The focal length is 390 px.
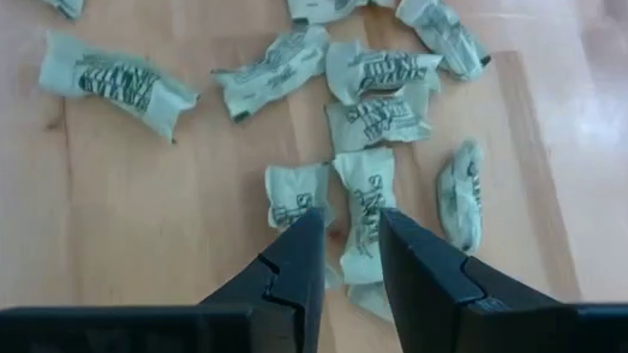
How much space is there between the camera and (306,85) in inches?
6.84

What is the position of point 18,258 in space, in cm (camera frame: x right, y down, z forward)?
(-10.5, 2.9, 14.2)

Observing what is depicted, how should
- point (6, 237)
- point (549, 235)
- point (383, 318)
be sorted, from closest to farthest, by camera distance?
point (6, 237) < point (383, 318) < point (549, 235)

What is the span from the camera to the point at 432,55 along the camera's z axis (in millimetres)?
181

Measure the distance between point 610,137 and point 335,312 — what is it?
0.587 ft

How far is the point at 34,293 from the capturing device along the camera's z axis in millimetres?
142

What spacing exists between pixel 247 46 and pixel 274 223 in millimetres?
78

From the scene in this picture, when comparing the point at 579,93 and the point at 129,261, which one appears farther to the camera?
the point at 579,93

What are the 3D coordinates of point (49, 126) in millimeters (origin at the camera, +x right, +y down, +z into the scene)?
(-100, -19, 149)

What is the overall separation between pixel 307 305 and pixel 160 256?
105 millimetres

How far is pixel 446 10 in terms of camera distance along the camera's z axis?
0.185m

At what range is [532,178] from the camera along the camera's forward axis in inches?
7.69

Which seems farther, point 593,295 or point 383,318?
point 593,295

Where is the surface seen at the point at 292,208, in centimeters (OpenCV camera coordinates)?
(-0.9, 1.3, 16.1)

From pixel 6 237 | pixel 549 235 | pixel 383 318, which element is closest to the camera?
pixel 6 237

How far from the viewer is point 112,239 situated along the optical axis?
0.150m

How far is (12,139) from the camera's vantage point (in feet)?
0.478

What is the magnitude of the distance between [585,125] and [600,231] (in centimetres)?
5.7

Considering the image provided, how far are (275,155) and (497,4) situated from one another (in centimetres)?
14.6

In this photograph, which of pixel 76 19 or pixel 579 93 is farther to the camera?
pixel 579 93

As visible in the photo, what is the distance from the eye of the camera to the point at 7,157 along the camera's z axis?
0.475 feet

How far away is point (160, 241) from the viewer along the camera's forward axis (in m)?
0.153

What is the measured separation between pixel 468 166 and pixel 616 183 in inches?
3.99
